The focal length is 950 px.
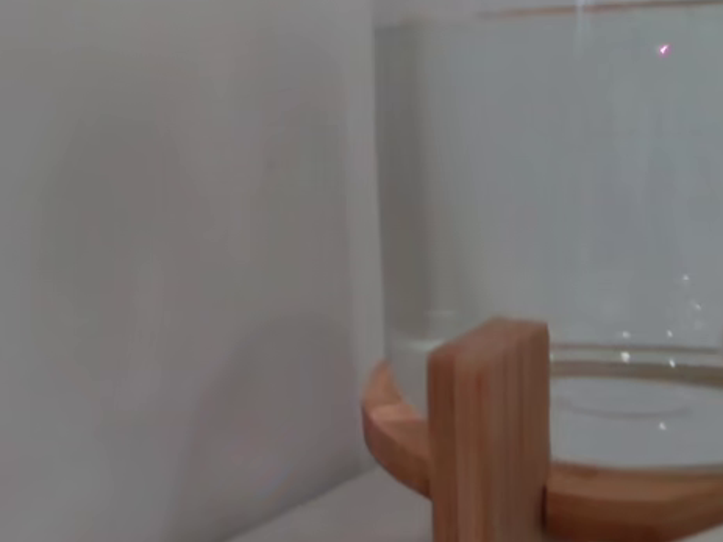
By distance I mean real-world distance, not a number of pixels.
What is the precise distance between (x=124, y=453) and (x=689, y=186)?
262mm

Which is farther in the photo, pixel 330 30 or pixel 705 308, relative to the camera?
pixel 330 30

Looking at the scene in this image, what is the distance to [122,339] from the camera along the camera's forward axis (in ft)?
1.285

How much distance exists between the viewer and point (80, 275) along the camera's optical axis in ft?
1.226

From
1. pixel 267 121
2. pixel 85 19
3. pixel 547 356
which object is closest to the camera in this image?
pixel 547 356

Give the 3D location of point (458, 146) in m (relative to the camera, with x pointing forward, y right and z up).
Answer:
(0.251, 0.026, 0.033)

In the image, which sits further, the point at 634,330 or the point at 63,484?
the point at 63,484

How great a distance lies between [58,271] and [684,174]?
9.29 inches

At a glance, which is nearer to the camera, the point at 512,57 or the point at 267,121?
the point at 512,57

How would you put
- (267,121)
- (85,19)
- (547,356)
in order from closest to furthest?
(547,356) → (85,19) → (267,121)

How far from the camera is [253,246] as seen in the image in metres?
0.435

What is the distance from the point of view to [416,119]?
25.8 centimetres

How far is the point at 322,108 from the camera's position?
1.493 ft

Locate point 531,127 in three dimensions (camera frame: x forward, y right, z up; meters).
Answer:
(0.243, 0.043, 0.037)

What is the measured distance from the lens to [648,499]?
8.59 inches

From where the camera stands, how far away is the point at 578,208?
245 millimetres

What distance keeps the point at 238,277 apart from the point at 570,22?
0.233 metres

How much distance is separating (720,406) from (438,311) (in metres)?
0.078

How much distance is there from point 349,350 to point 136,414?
5.00 inches

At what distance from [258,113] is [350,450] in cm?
18.6

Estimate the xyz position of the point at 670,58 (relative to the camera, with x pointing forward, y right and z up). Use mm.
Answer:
(229, 74, 51)

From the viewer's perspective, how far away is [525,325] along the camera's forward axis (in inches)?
8.60

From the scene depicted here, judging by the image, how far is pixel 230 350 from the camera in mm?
434
